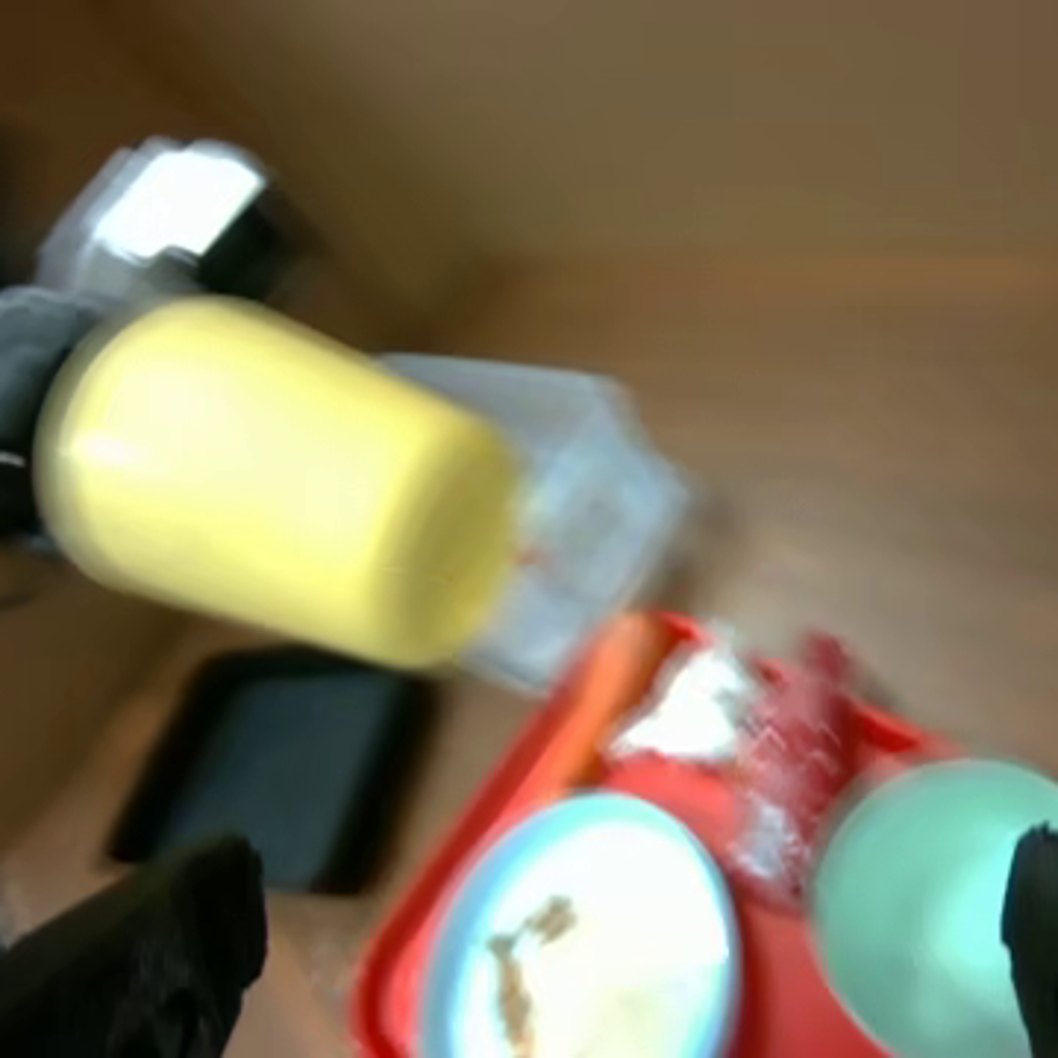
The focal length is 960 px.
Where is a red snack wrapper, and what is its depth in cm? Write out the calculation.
Location: (800, 747)
Opposite edges: (754, 886), (839, 642)
Span in pixels = √((839 - 754)² + (886 - 642)²) = 258 px
Actual span ≈ 12.6 cm
Depth = focal length · actual span / span in pixels = 960 · 12.6 / 258 = 46.9 cm
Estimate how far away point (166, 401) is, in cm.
19.4
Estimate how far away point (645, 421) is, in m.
0.732
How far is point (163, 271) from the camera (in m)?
0.276
